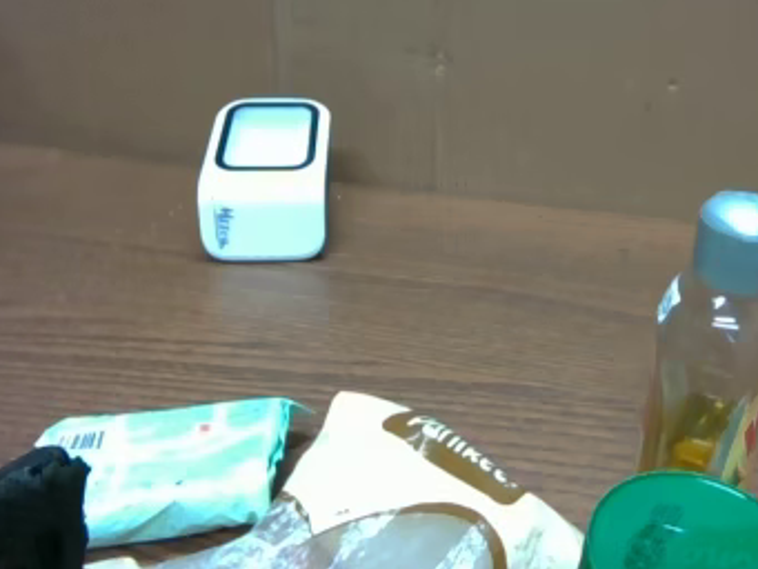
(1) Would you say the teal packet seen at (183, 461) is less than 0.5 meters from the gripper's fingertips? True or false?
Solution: True.
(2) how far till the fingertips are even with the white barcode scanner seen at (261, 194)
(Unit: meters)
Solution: 0.395 meters.
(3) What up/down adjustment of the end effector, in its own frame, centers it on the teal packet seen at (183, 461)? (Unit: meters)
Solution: 0.152 meters down.
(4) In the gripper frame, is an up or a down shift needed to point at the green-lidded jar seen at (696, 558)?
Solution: Down.
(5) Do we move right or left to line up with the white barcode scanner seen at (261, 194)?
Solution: Left.
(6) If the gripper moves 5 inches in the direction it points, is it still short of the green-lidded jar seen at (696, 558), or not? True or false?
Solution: False.
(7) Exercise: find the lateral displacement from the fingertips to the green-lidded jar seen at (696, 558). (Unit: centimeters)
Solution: 6.6 centimeters to the right.
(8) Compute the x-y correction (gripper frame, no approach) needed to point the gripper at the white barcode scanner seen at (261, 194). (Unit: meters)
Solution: 0.145 meters to the left, 0.120 meters down.
